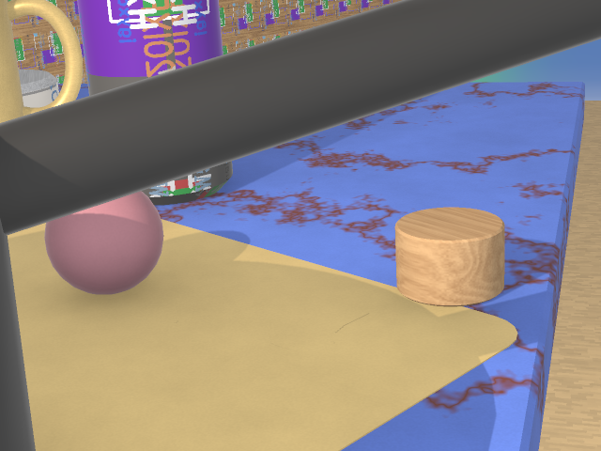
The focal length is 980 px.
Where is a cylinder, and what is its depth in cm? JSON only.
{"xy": [450, 256], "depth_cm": 32.6}
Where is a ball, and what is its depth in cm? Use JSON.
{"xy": [106, 244], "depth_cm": 33.8}
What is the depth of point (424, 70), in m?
0.21
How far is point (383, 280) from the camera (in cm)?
36.0
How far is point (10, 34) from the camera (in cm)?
54.6
